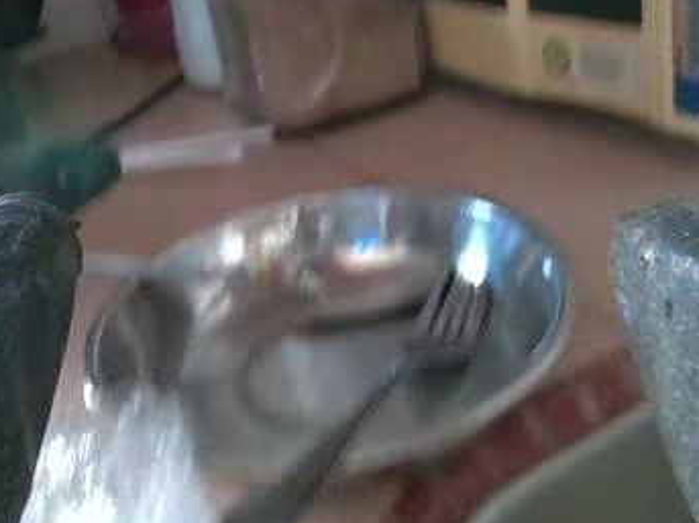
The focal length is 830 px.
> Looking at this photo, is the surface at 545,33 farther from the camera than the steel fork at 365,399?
yep
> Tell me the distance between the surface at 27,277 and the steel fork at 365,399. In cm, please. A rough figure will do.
19 cm
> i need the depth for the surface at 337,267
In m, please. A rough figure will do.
0.34 m
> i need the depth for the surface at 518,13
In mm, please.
413 mm
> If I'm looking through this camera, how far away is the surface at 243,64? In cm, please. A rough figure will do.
48 cm
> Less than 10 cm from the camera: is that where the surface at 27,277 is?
yep
